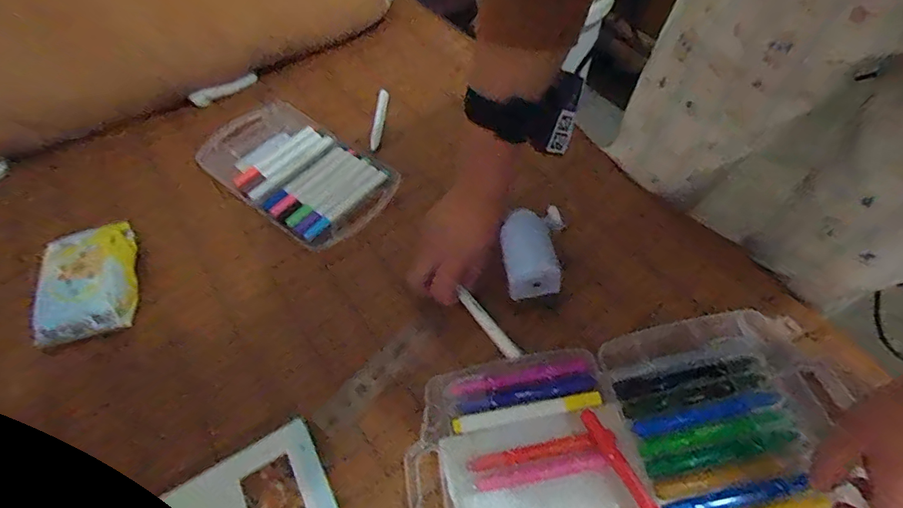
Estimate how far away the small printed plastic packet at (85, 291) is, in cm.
46.5
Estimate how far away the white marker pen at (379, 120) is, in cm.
61.6
